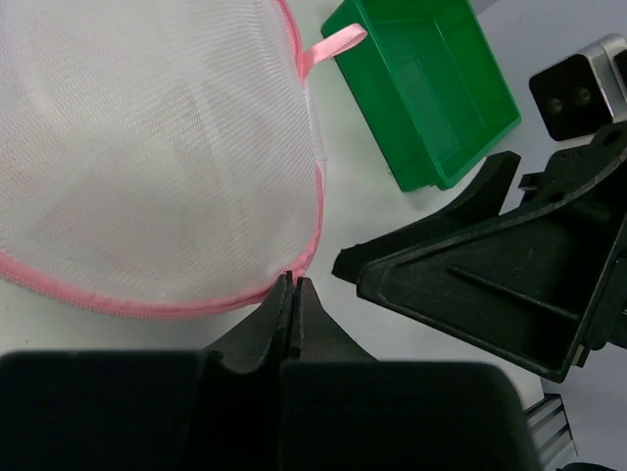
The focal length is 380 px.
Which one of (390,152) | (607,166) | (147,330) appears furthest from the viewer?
(390,152)

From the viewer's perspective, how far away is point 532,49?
2.176 ft

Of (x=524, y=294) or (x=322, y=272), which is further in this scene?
(x=322, y=272)

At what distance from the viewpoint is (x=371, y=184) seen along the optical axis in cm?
43.1

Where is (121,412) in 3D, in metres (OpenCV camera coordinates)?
(-0.015, 0.014, 0.031)

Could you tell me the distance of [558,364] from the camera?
0.139 m

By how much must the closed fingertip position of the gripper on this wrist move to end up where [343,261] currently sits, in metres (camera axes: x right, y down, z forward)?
(0.022, -0.006, 0.051)

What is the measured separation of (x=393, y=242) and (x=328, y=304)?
0.162 meters

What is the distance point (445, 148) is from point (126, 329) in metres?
0.501

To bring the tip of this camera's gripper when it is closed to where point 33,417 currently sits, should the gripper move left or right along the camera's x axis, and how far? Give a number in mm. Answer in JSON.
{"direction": "left", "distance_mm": 16}

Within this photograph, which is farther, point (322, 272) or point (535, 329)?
point (322, 272)

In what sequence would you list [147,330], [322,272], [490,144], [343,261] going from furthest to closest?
[490,144] > [322,272] > [147,330] > [343,261]

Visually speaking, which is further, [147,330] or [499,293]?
[147,330]

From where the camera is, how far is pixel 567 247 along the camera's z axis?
0.488 ft

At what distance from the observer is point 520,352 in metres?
0.148

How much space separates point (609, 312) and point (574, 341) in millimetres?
22

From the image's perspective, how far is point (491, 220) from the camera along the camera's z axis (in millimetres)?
149

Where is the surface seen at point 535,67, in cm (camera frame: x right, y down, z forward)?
(38.9, -29.7, 66.0)

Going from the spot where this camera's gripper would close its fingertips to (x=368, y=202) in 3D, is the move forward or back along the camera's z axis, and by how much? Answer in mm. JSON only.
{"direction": "forward", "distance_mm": 270}

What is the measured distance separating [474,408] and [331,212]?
0.347 metres

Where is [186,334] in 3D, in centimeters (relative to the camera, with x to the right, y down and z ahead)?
(-8.4, 6.4, 25.5)

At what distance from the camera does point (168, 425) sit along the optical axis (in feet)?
0.100

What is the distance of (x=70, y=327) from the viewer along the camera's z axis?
0.698ft

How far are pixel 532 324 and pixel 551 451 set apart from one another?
0.554 m

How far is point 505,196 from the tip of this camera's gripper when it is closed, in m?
0.132

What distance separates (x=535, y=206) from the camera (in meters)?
0.144

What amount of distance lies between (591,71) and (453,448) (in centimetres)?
22.1
